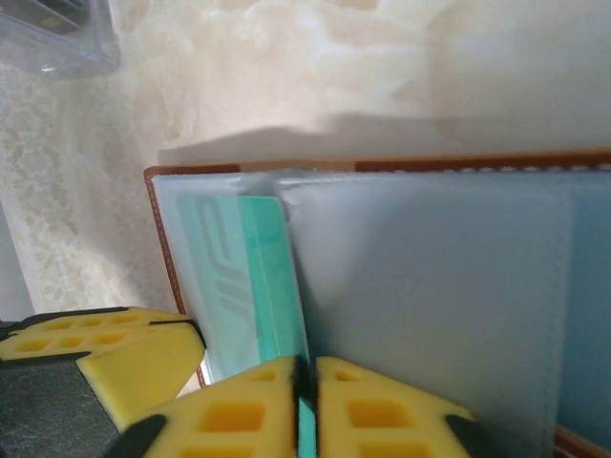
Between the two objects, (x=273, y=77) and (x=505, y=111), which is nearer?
(x=505, y=111)

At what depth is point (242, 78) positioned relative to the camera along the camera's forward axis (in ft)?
0.339

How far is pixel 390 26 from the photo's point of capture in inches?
2.80

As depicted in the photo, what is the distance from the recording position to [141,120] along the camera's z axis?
15.1cm

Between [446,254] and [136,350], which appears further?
[136,350]

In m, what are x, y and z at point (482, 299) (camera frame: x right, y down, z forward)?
(0.029, 0.011, 0.061)

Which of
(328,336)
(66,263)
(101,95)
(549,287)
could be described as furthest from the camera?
(66,263)

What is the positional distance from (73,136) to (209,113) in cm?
14.3

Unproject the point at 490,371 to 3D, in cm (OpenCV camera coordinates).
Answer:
(3.1, 2.4, 6.3)

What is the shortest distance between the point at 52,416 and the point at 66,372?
0.56 inches

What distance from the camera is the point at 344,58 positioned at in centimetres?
8.0

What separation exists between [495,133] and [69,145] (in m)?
0.241

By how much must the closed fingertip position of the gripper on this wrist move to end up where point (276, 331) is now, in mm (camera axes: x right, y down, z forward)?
(-8, -9, 7)

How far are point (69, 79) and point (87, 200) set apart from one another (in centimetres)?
7.0

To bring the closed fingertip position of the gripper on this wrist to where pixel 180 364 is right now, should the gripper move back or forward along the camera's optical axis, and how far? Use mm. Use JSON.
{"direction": "forward", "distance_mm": 42}

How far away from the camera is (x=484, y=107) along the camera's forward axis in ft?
0.209

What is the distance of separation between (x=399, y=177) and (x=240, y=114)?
5.9 cm

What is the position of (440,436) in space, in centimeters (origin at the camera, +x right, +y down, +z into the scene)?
(2.1, 3.1, 5.7)

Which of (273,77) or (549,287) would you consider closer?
(549,287)

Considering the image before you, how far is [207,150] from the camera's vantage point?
0.124 m

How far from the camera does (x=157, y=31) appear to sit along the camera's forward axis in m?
0.127

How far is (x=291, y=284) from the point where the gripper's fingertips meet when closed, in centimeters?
2.3

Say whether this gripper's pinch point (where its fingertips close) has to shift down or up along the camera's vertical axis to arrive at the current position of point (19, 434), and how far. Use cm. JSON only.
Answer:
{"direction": "down", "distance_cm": 2.4}

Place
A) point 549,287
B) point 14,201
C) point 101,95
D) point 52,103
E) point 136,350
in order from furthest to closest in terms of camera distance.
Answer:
point 14,201, point 52,103, point 101,95, point 136,350, point 549,287

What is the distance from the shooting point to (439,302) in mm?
67

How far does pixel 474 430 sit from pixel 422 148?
0.050 m

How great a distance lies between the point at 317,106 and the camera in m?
0.088
